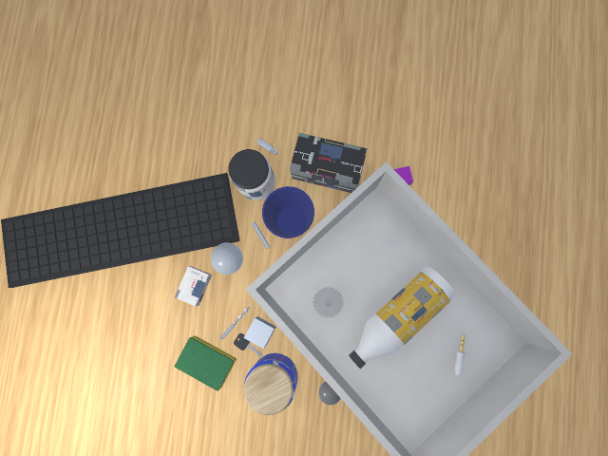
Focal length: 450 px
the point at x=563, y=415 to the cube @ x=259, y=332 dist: 54.0 cm
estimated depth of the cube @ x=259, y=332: 76.8 cm
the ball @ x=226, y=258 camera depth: 76.9 cm
